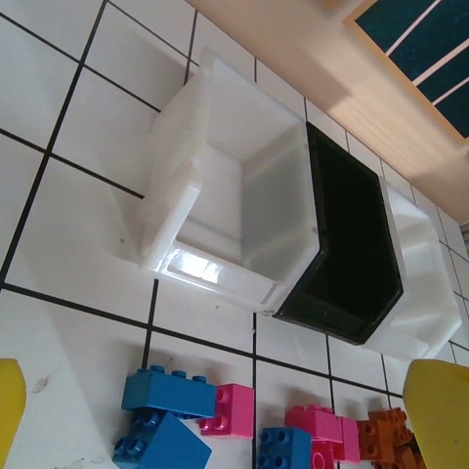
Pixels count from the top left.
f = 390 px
I'm trying to figure out which is farther from the gripper's fingertips, the blue lego at (177, 395) or the pink brick at (234, 419). Which is it? -> pink brick
Look at the blue lego at (177, 395). Is the white bin at (230, 227) closer to the camera than that, or farther? -> farther
On which side of the gripper's jaws does the white bin at (230, 227) appear in the photo, left or right? -> right
Take the blue lego at (177, 395) as the reference point: in the frame, is the white bin at (230, 227) up or down from it? -> up
